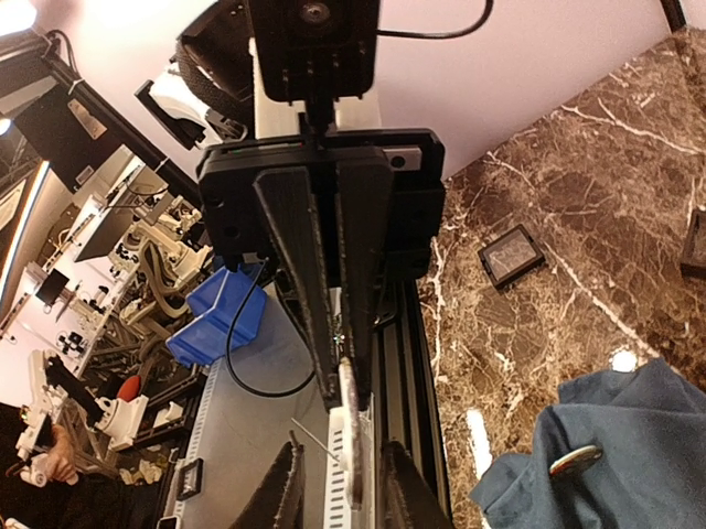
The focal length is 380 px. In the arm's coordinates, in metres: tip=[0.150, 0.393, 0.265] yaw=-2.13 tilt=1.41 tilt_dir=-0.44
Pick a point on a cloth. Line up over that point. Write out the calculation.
Cloth: at (643, 416)
Spot straight below the gripper: below the image
Error right in the image ≈ 0.099 m
Error up in the image ≈ 0.037 m
Image right, in the arm's axes = (cos(yaw), sin(yaw)) = (cos(-2.13), sin(-2.13)) = (-0.531, -0.848)
Image up, in the arm's axes = (-sin(yaw), cos(yaw)) = (0.848, -0.531)
Move = error right · image right + error up · image up = 0.099 · (-0.531, -0.848) + 0.037 · (0.848, -0.531) = (-0.021, -0.104) m
Target = tip + move = (0.150, 0.393) + (-0.021, -0.104) = (0.129, 0.289) m
Length of the move = √((-0.021)² + (-0.104)²) = 0.106 m
Lined up before the move (within 0.02 m)? 0.106 ≥ 0.02, so no
